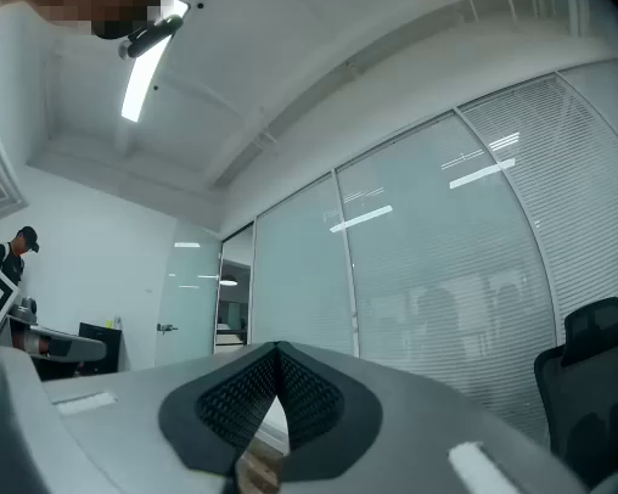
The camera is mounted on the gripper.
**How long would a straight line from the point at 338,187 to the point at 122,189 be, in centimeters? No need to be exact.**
approximately 281 cm

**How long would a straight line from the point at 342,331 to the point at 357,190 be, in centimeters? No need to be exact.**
approximately 102 cm

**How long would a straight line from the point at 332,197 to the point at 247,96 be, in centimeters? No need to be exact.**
approximately 165 cm

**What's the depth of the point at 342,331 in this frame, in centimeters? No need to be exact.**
approximately 115 cm

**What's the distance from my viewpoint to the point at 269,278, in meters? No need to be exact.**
approximately 1.71 m

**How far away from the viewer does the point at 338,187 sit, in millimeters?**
approximately 1494 mm

